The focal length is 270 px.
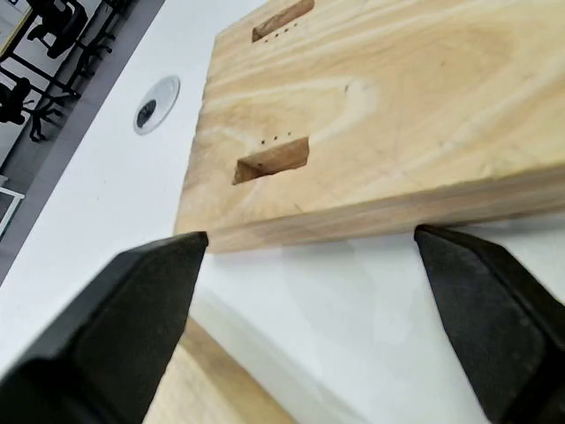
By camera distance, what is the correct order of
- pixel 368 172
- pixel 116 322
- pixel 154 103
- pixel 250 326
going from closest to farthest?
pixel 116 322 < pixel 368 172 < pixel 250 326 < pixel 154 103

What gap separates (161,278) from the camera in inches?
2.72

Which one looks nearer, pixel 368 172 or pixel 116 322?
pixel 116 322

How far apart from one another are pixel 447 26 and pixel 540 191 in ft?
0.208

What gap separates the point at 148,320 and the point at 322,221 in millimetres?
62

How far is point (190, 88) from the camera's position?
0.239 metres

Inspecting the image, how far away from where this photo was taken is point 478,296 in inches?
2.51

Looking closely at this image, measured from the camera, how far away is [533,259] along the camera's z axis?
0.268 feet

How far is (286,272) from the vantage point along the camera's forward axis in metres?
0.124

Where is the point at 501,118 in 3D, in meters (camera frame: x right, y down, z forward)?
(0.057, -0.029, 0.072)

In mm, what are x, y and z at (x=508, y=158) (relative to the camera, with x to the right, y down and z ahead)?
(56, -17, 69)

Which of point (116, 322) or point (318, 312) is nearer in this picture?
point (116, 322)

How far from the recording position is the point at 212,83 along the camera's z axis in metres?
0.163

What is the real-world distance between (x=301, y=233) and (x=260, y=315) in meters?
0.044

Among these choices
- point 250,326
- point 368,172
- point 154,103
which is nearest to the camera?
point 368,172

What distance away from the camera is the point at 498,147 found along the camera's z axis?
0.231 feet

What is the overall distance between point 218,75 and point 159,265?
0.138 m

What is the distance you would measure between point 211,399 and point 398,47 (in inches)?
5.87

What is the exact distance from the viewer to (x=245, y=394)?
104 mm

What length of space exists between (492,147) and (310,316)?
8.5 cm

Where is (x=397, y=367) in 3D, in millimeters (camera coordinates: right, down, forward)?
(36, 48, 91)

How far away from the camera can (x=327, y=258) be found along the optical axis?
4.54 inches

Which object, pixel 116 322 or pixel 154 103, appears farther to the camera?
pixel 154 103
